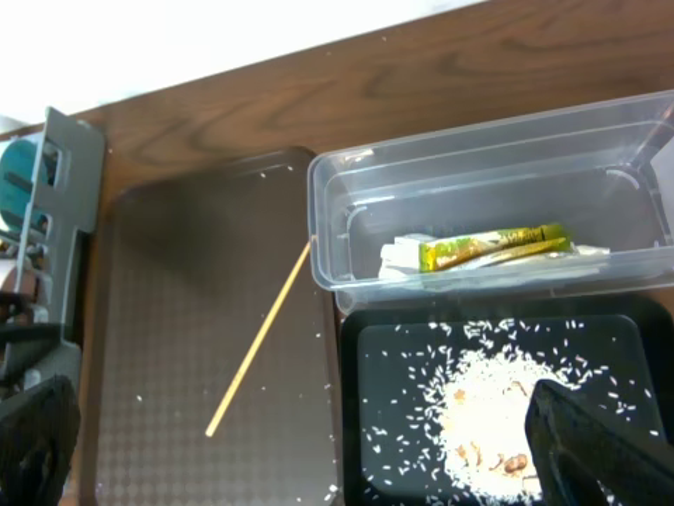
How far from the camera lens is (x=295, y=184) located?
0.541 metres

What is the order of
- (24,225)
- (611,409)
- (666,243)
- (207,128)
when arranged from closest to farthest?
(611,409), (666,243), (24,225), (207,128)

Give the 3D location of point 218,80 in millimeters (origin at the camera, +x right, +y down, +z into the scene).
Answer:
(-167, -242, 626)

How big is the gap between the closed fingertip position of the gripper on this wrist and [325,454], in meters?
0.374

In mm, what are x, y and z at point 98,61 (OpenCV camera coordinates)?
(-321, -259, 584)

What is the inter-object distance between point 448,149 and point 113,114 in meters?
0.501

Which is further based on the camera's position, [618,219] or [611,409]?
[618,219]

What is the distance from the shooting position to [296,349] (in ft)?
1.559

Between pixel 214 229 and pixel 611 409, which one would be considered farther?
pixel 214 229

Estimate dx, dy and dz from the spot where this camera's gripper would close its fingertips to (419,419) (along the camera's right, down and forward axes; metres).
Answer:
(0.084, 0.119, 0.333)

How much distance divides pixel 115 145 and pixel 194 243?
0.221m

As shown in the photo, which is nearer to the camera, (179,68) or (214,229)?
(214,229)

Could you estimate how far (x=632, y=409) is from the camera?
395 millimetres

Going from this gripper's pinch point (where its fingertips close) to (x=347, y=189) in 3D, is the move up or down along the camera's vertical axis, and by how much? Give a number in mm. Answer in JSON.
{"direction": "up", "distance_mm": 101}

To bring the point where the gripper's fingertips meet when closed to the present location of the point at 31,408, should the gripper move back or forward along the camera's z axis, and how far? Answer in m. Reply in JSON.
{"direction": "back", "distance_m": 0.018}

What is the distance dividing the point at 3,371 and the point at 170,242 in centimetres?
22.3

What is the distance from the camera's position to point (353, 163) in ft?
1.456

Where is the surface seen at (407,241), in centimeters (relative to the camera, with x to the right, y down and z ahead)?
(6.9, -1.2, 45.8)

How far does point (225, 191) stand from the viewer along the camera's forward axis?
56.0cm

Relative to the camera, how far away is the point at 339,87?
22.67 inches

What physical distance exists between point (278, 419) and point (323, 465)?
62 millimetres

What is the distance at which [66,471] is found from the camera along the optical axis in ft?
0.294

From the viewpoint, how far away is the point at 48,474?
81 mm

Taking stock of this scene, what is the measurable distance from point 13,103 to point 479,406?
2.431 ft

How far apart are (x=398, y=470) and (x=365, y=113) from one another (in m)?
0.390

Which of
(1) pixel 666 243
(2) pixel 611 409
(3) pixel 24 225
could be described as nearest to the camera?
(2) pixel 611 409

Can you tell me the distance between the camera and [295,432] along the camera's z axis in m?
0.447
